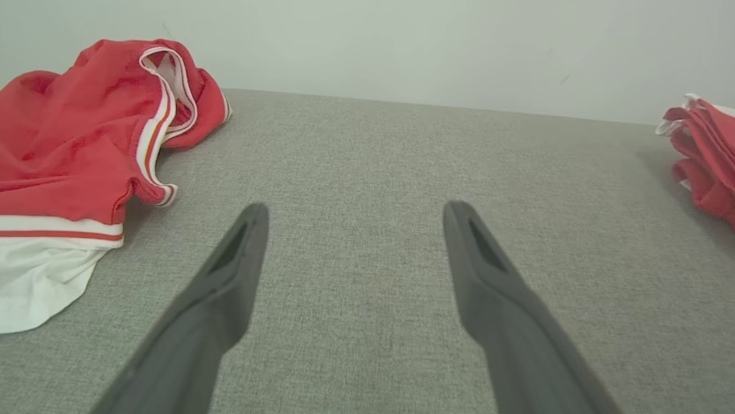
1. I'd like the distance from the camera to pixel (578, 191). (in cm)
The depth is 32.5 cm.
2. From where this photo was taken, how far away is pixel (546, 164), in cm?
Its depth is about 35.8 cm.
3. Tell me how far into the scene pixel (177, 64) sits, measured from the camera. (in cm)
The camera is 35.8 cm from pixel (177, 64).
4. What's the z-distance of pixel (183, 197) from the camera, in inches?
That's 11.6 in.
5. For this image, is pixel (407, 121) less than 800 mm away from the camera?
yes
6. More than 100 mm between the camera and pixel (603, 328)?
yes
